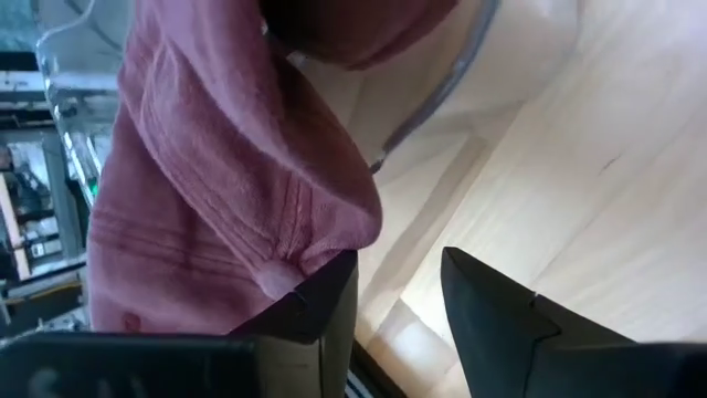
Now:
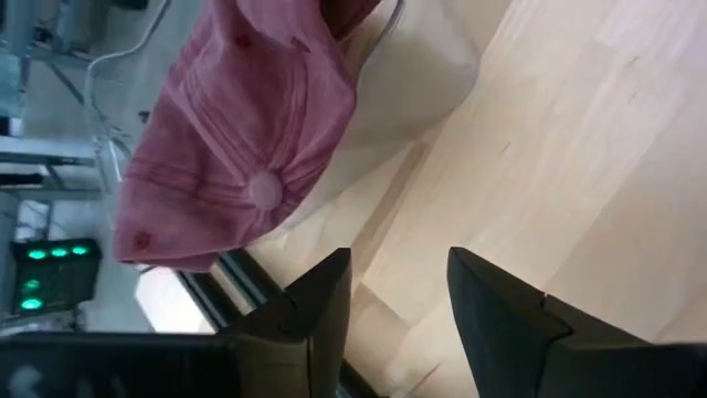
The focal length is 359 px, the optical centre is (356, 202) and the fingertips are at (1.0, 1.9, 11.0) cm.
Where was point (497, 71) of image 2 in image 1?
[609, 37]
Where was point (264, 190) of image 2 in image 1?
[280, 286]
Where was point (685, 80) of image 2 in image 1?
out of view
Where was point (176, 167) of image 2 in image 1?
[153, 225]
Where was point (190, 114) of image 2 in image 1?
[158, 160]
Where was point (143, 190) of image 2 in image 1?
[117, 262]
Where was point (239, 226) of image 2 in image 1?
[251, 302]
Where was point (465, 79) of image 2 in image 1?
[560, 47]
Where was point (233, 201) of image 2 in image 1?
[238, 271]
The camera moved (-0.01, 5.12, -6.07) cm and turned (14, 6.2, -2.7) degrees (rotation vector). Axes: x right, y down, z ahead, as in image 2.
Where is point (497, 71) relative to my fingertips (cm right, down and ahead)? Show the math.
Match in image 1: (609, 37)
Lens distortion: small
Without the rotation = (609, 37) rotated by (-14, -6.2, 2.7) degrees = (544, 151)
Disparity in y = 151 − 71 = 80 px
Pixels from centre = 151 − 202 = -51 px
Depth = (focal length × move down − pixels from centre × move ahead) ÷ disparity = (359 × 5.12 − (-51) × (-6.07)) ÷ 80 = (1838.08 − 309.57) ÷ 80 = 1528.51 ÷ 80 = 19.1 cm
Right of the camera ≈ 7.6 cm
Down from the camera ≈ -7.1 cm
Offset = (right, down, depth) − fingertips = (7.6, -7.1, 19.1) − (1.0, 1.9, 11.0) = (6.6, -9.0, 8.1) cm
Between the fingers? no
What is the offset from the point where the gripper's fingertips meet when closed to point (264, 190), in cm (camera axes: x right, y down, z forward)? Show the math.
Match in image 1: (280, 286)
Lens distortion: small
Without the rotation = (280, 286) rotated by (-14, -6.2, 2.7) degrees = (222, 386)
Disparity in y = 386 − 190 = 196 px
Pixels from centre = 386 − 202 = 184 px
Depth = (focal length × move down − pixels from centre × move ahead) ÷ disparity = (359 × 5.12 − 184 × (-6.07)) ÷ 196 = (1838.08 − (-1116.88)) ÷ 196 = 2954.96 ÷ 196 = 15.1 cm
Right of the camera = (x − centre x) × depth ÷ focal length = (264 − 356) × 15.1 ÷ 359 = -3.9 cm
Down from the camera = (y − centre y) × depth ÷ focal length = (190 − 202) × 15.1 ÷ 359 = -0.5 cm
Offset = (right, down, depth) − fingertips = (-3.9, -0.5, 15.1) − (1.0, 1.9, 11.0) = (-4.9, -2.4, 4.1) cm
Between the fingers? no
